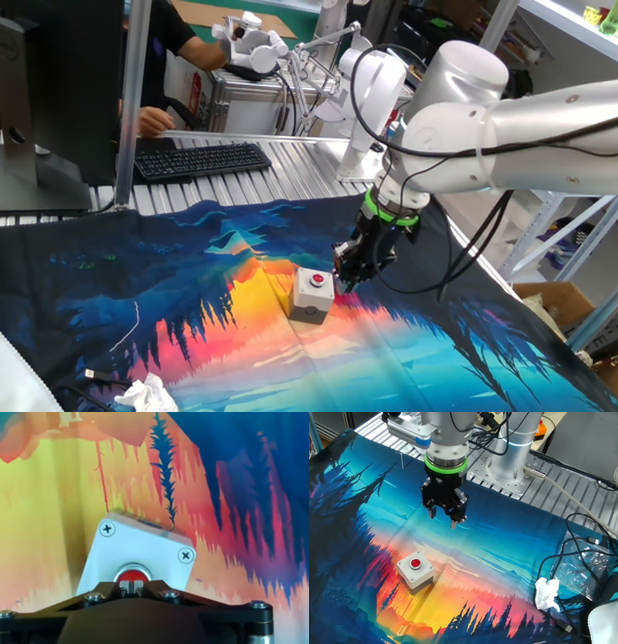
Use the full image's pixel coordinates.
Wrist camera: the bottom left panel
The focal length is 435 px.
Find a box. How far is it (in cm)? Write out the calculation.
Location: (133, 557)
Edge pixels: (89, 550), (187, 582)
Span in the image = sqrt((187 - 89)^2 + (582 - 550)^2) = 103 px
Real span ≈ 7.3 cm
Distance = focal length * real span / span in the image = 435 * 7.3 / 103 = 30.8 cm
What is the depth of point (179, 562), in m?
0.312
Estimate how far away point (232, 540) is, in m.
0.390
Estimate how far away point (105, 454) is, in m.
0.393
